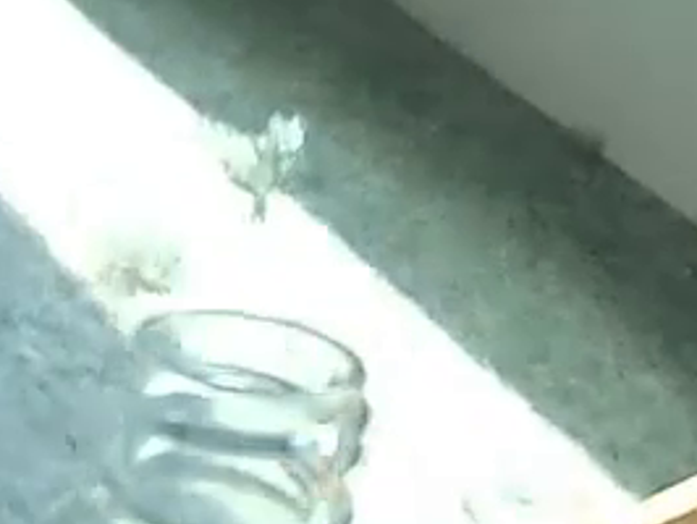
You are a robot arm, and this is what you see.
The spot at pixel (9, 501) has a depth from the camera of 0.235 m.
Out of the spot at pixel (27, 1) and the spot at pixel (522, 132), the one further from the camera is the spot at pixel (522, 132).
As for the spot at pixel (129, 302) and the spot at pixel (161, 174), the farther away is the spot at pixel (161, 174).
